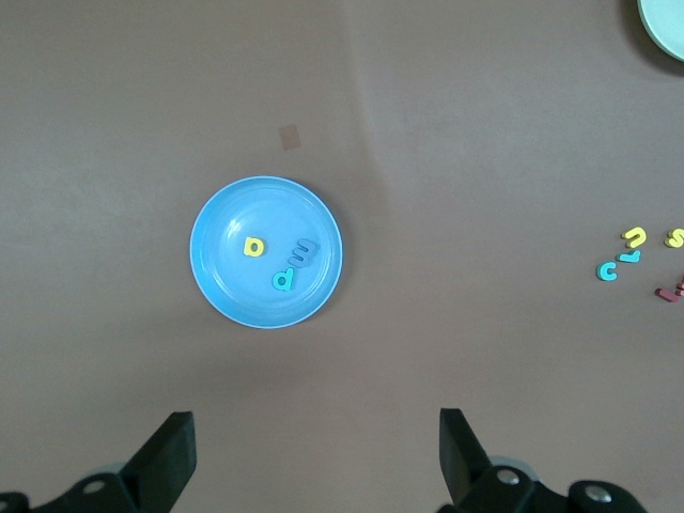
Q1. Forward distance along the approach axis, fingertips to the blue plate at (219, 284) in metres? Answer in JSON.
A1. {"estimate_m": 0.39}

Q2. Should the end effector go left or right so it's aligned with the blue plate? Answer in JSON.
A2. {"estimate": "left"}

